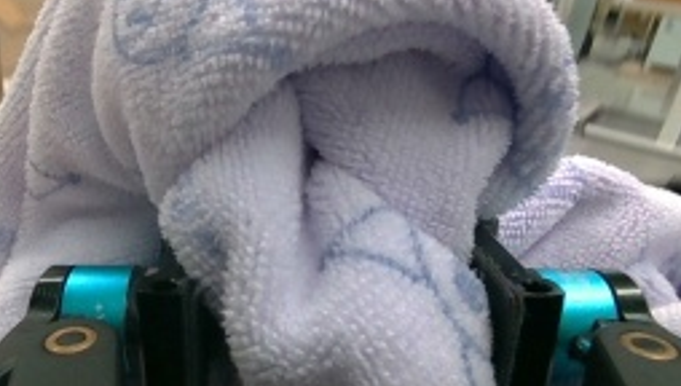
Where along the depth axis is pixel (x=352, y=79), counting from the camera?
Approximately 7.6cm.

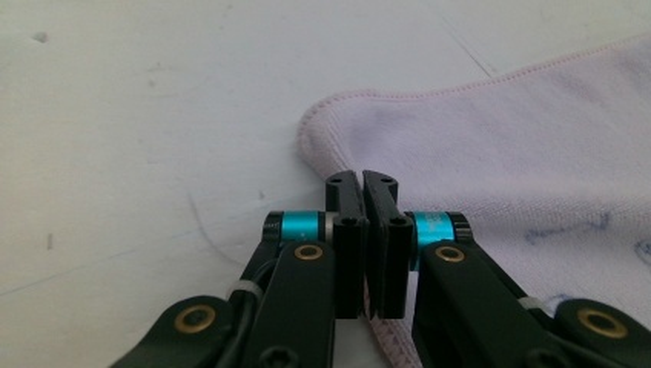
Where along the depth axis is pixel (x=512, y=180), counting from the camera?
Approximately 11.6cm.

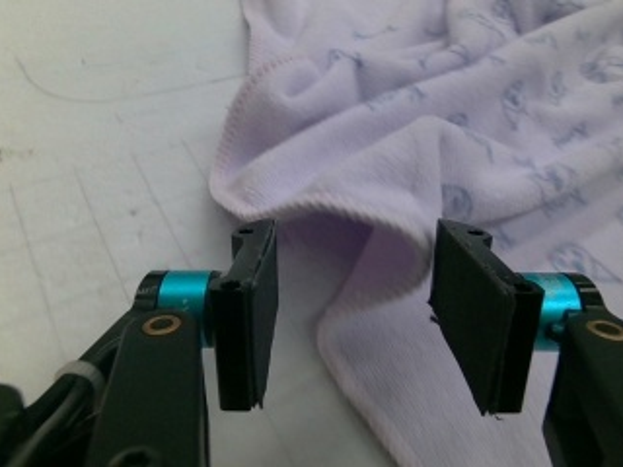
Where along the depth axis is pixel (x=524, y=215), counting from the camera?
Approximately 15.3cm.

